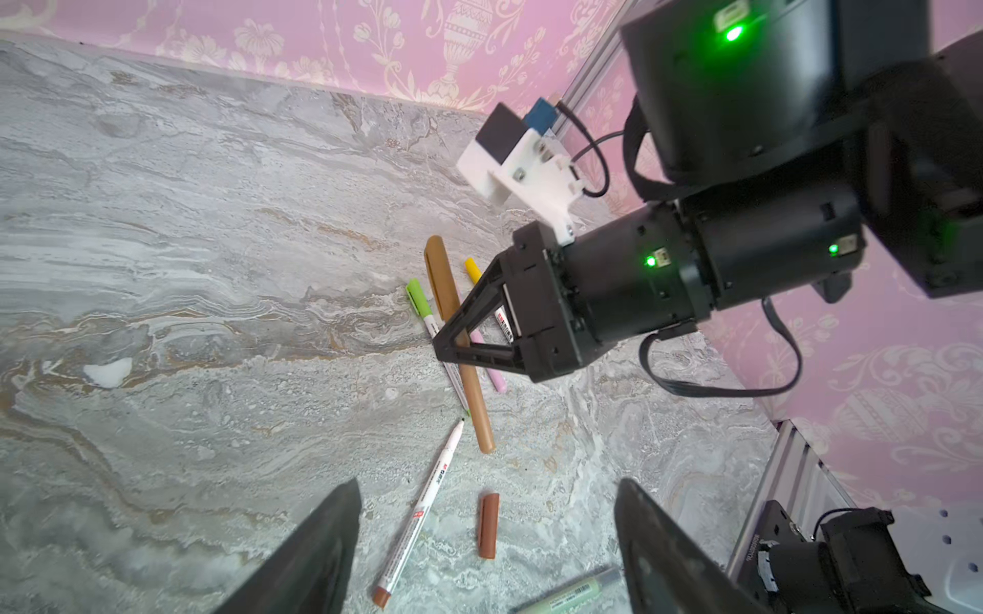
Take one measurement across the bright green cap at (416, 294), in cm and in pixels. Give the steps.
Real size ≈ 3.8 cm
Edges: (410, 281), (426, 315)
Size in the image = √((426 − 410)² + (315 − 281)²) = 38 px
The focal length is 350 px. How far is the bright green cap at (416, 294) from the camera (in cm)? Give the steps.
Distance = focal length × real size ÷ size in the image = 350 × 3.8 ÷ 38 = 35.0 cm
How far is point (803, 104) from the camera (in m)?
0.103
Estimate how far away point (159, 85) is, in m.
0.345
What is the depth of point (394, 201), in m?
0.419
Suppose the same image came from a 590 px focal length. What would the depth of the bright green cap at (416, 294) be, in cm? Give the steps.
Distance = focal length × real size ÷ size in the image = 590 × 3.8 ÷ 38 = 59.0 cm
